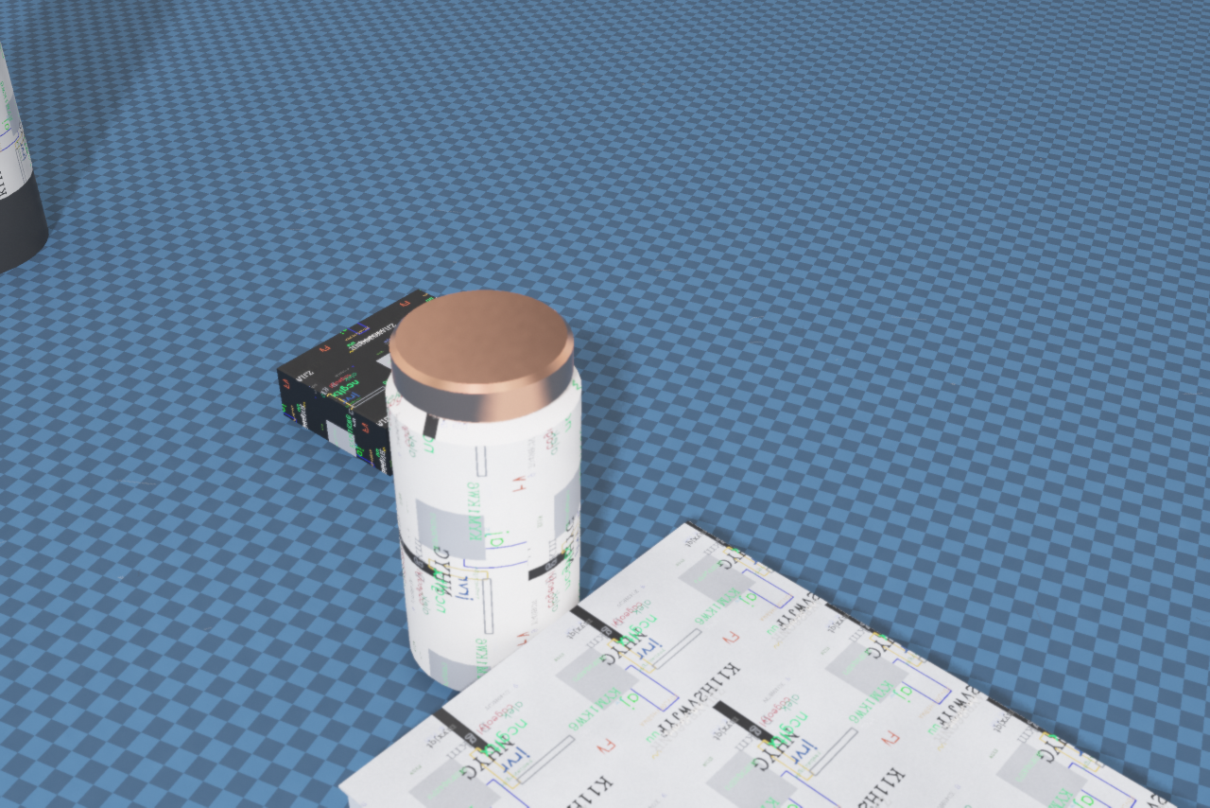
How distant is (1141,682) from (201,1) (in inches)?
34.48

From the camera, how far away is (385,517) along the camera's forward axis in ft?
1.847

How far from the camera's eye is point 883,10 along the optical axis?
1071 mm

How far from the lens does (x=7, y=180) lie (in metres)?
0.701

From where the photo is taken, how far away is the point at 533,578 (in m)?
0.450

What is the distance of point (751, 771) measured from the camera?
41.7cm

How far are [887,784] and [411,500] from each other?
0.576ft

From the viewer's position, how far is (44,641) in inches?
19.76

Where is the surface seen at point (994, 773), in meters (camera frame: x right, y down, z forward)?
(0.122, 0.116, 0.418)

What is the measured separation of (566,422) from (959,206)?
455mm

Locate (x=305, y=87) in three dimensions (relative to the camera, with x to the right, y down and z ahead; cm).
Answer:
(-20.8, -22.0, 92.6)

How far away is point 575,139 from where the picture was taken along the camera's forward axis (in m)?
0.866

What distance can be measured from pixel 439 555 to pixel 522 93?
551 mm

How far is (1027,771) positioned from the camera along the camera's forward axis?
41.9 centimetres

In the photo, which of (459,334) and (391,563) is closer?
(459,334)

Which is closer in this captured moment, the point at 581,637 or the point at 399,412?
the point at 399,412

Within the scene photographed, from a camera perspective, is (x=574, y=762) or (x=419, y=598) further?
(x=419, y=598)
